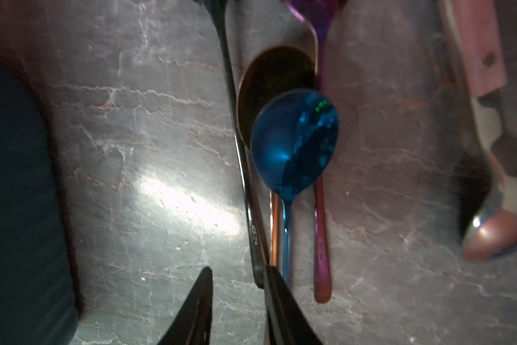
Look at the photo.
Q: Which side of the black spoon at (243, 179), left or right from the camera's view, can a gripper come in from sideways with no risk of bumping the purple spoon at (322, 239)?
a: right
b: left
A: b
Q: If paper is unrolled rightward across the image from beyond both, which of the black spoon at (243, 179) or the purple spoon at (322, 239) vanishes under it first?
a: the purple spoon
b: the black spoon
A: b
